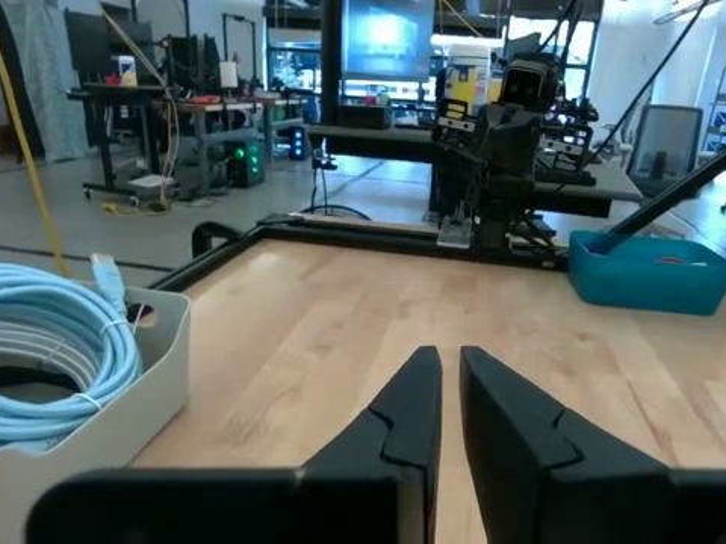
Q: Can you tell how far the spot at pixel column 141, row 56 is from the camera?
A: 162.2 inches
Q: Is the camera more than 36 inches away from the spot at pixel column 158, row 342? True or false?
A: false
Q: What's the spatial distance between the spot at pixel column 587, row 198 and the spot at pixel column 200, row 133?
A: 162.2 inches
Q: which one closer to camera, the spot at pixel column 587, row 198 or the spot at pixel column 462, row 186?
A: the spot at pixel column 462, row 186
